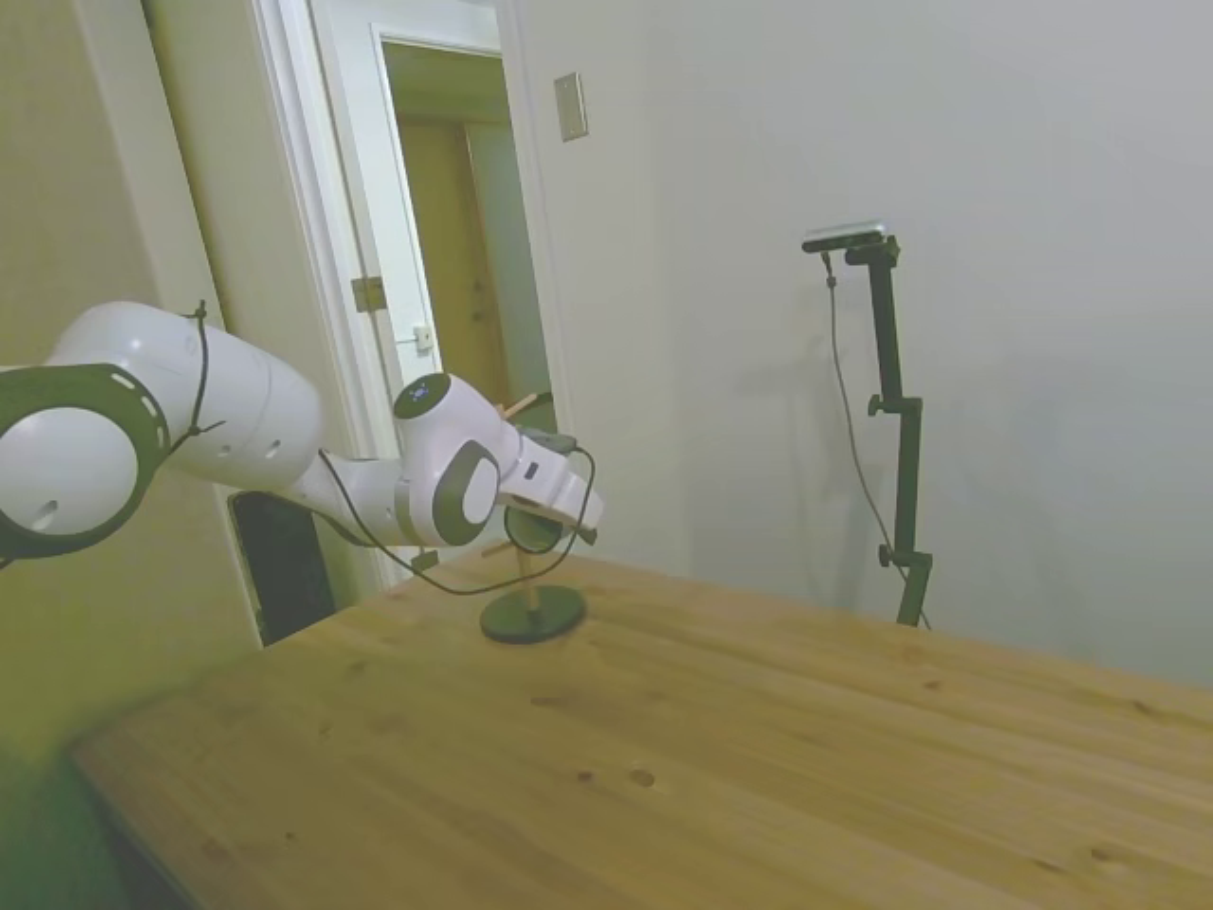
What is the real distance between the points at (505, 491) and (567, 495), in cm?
7.1
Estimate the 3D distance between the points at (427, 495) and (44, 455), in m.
0.370
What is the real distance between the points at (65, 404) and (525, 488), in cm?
48.8
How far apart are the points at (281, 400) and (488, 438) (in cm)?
26.6
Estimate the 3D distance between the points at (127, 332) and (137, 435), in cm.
9.2
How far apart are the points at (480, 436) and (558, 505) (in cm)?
12.5
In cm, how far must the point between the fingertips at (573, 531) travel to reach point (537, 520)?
5.4
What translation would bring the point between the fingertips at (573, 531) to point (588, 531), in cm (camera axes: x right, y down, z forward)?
2.2, -0.5, -5.2
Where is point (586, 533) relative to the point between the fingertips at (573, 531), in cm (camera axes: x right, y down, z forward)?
2.0, -0.3, -5.6
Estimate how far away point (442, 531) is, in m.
0.743
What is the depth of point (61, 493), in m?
0.394
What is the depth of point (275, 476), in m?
0.583
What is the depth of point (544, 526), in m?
1.030
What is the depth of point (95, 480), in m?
0.408
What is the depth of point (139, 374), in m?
0.484
